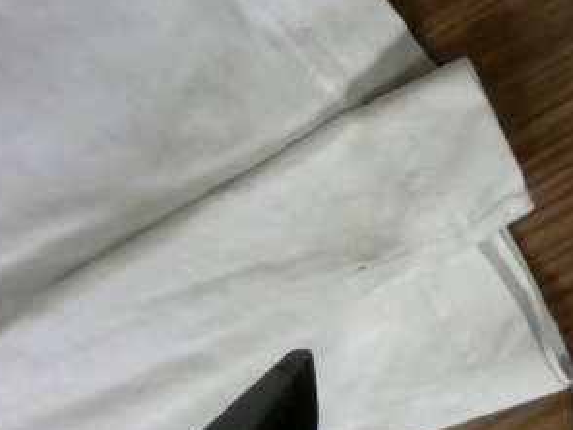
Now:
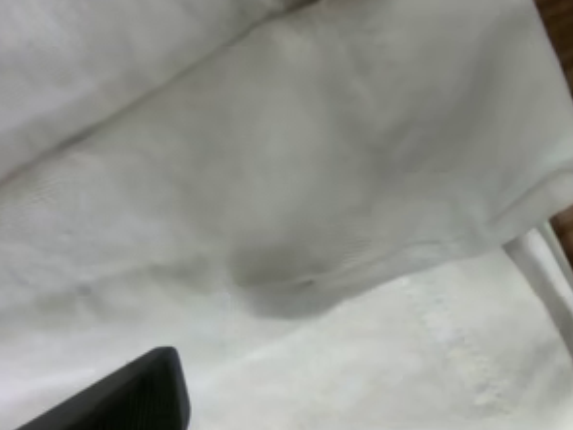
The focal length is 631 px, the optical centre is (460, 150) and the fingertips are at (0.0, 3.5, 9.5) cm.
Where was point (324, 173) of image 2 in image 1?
[372, 199]
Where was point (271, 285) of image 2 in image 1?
[336, 272]
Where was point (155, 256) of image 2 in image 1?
[263, 257]
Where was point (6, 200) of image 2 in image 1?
[181, 222]
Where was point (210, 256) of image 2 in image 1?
[297, 256]
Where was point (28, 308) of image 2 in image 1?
[182, 292]
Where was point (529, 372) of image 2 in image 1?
[501, 339]
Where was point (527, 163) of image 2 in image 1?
[490, 191]
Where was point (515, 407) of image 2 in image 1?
[493, 366]
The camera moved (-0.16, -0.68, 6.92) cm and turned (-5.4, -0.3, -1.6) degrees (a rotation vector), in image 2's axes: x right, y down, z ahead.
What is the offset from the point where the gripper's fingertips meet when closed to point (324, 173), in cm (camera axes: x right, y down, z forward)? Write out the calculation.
Same point in image 1: (372, 199)
Lens distortion: small
With the camera's turn undone = (372, 199) rotated by (5.4, 0.3, 1.6) degrees = (375, 137)
Disparity in x = 375 − 324 = 51 px
Pixels from centre = 375 − 460 = -85 px
Depth = (focal length × move right − pixels from centre × move ahead) ÷ disparity = (631 × (-0.16) − (-85) × 6.92) ÷ 51 = (-100.96 − (-588.2)) ÷ 51 = 487.24 ÷ 51 = 9.6 cm
Right of the camera = (x − centre x) × depth ÷ focal length = (324 − 460) × 9.6 ÷ 631 = -2.1 cm
Down from the camera = (y − centre y) × depth ÷ focal length = (173 − 150) × 9.6 ÷ 631 = 0.3 cm
From the fingertips = (right, down, depth) − fingertips = (-2.1, 0.3, 9.6) − (0.0, 3.5, 9.5) = (-2.1, -3.2, 0.1) cm
If I closed now, would that point be between the fingertips? no
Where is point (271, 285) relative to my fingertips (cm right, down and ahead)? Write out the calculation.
Same point in image 1: (336, 272)
Lens distortion: small
With the camera's turn undone = (336, 272) rotated by (5.4, 0.3, 1.6) degrees = (339, 208)
Disparity in y = 208 − 285 = -77 px
Pixels from centre = 208 − 150 = 58 px
Depth = (focal length × move down − pixels from centre × move ahead) ÷ disparity = (631 × (-0.68) − 58 × 6.92) ÷ (-77) = (-429.08 − 401.36) ÷ (-77) = -830.44 ÷ (-77) = 10.8 cm
Right of the camera = (x − centre x) × depth ÷ focal length = (271 − 460) × 10.8 ÷ 631 = -3.2 cm
Down from the camera = (y − centre y) × depth ÷ focal length = (285 − 150) × 10.8 ÷ 631 = 2.3 cm
From the fingertips = (right, down, depth) − fingertips = (-3.2, 2.3, 10.8) − (0.0, 3.5, 9.5) = (-3.2, -1.2, 1.3) cm
If I closed now, would that point be between the fingertips? no
